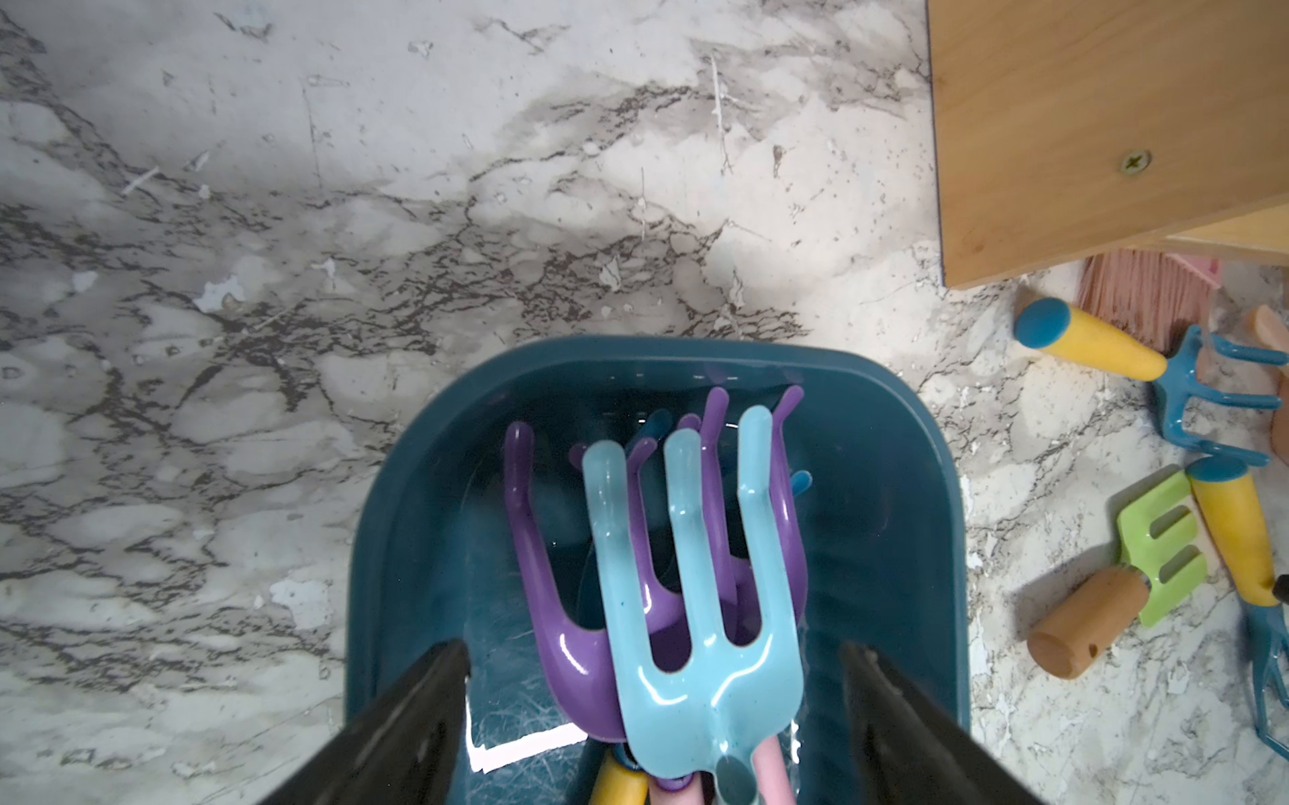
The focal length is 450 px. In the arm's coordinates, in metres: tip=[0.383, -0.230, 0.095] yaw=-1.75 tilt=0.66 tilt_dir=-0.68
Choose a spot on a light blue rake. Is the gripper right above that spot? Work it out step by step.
Light blue rake: at (699, 626)
Going straight down, the gripper lands at: (623, 632)
Gap right in the picture ≈ 0.019 m
Gap up in the picture ≈ -0.001 m
Picture right, in the arm's axes = (cos(yaw), sin(yaw)) = (cos(-1.75), sin(-1.75)) = (-0.178, -0.984)
Picture up, in the arm's axes = (-sin(yaw), cos(yaw)) = (0.984, -0.178)
Move = gap right × picture right + gap up × picture up = 0.019 × (-0.178, -0.984) + (-0.001) × (0.984, -0.178) = (-0.004, -0.019) m
Target = tip + move = (0.383, -0.230) + (-0.004, -0.019) = (0.379, -0.249) m
Length of the move = √((-0.004)² + (-0.019)²) = 0.019 m
Lined up (within 0.02 m)? 0.019 < 0.02, so yes
